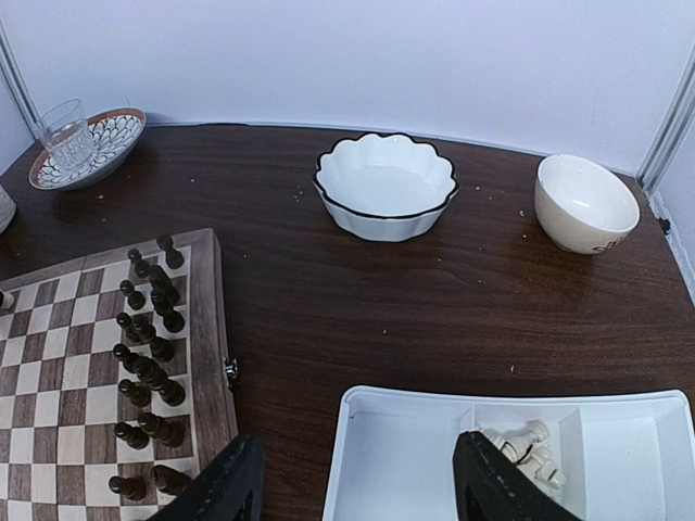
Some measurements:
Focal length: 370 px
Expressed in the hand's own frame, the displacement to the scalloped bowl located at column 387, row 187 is three centimetres to the right, zero centimetres up and thirty-three centimetres forward.
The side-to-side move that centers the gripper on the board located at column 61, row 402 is twenty-three centimetres to the left.
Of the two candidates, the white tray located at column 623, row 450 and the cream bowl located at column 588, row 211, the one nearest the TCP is the white tray.
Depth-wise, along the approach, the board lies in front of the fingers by eight centimetres.
